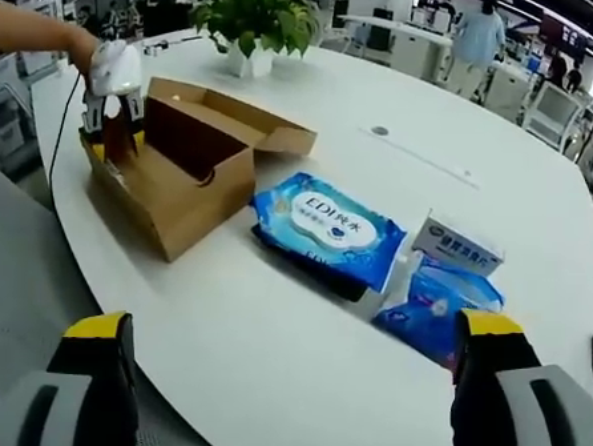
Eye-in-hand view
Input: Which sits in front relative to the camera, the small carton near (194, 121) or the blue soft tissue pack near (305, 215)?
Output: The blue soft tissue pack is in front.
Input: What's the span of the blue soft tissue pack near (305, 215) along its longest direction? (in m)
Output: Estimated 0.172 m.
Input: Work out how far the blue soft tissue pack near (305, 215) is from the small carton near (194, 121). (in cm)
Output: It's about 22.3 cm.
